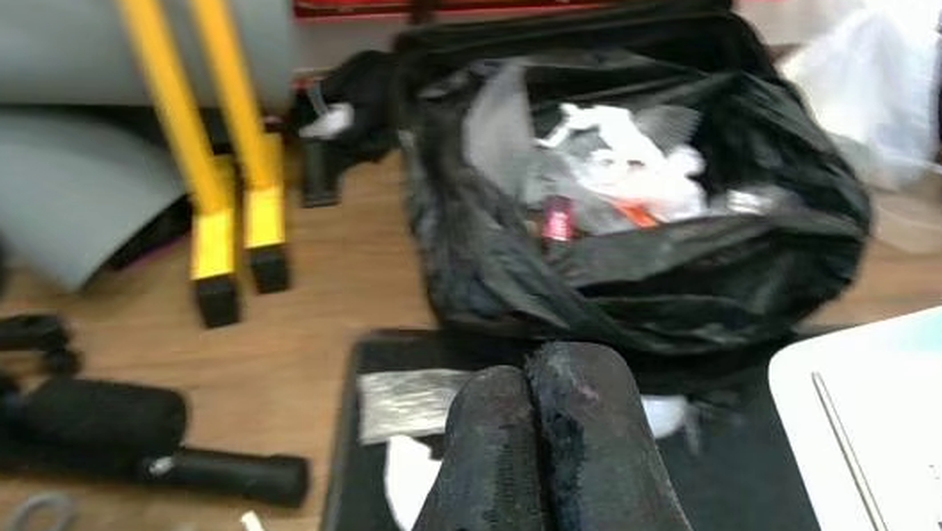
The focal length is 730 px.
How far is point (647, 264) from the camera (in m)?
0.73
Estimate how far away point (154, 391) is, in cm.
59.7
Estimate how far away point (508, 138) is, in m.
0.86
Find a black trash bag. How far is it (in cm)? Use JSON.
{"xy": [716, 282], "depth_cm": 77.8}
